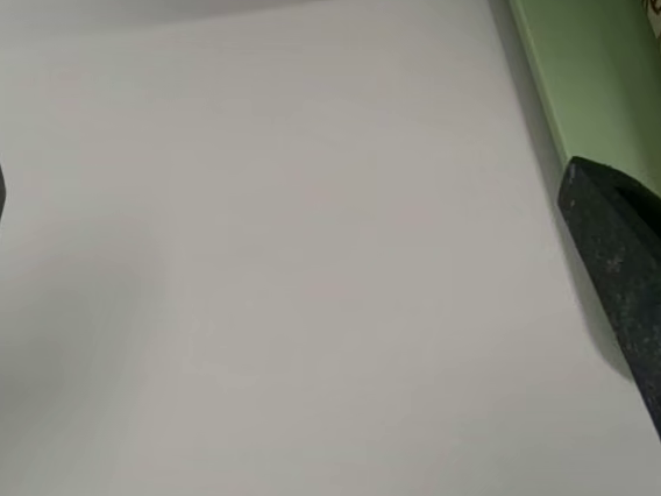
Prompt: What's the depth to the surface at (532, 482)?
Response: It's roughly 325 millimeters from the lens.

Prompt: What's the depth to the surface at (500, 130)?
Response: It's roughly 373 millimeters from the lens.

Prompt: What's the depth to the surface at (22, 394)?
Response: It's roughly 318 millimeters from the lens.

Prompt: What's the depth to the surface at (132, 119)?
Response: It's roughly 360 millimeters from the lens.

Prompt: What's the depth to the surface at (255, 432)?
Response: It's roughly 322 millimeters from the lens.

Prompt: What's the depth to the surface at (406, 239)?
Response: It's roughly 353 millimeters from the lens.

